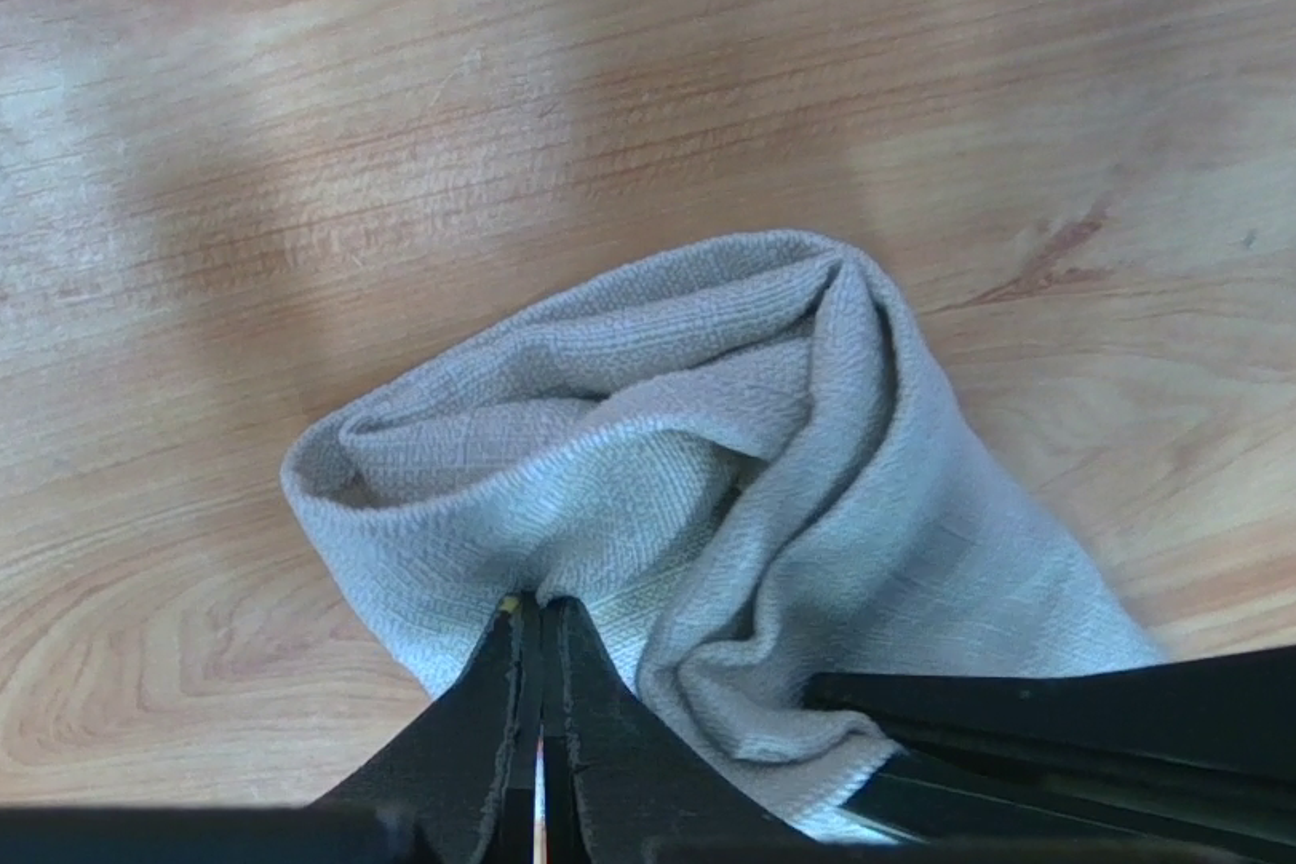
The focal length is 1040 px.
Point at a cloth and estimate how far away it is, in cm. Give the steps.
Position in the image: (686, 454)
Endpoints: (566, 292), (845, 797)
Span in pixels = sqrt((845 - 566)^2 + (797 - 292)^2) = 577 px
Real span ≈ 7.5 cm
Distance from the camera = focal length * real span / span in pixels = 1040 * 7.5 / 577 = 13.5 cm
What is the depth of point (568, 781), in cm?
8.4
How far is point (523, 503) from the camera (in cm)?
13.2
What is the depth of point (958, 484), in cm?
14.3
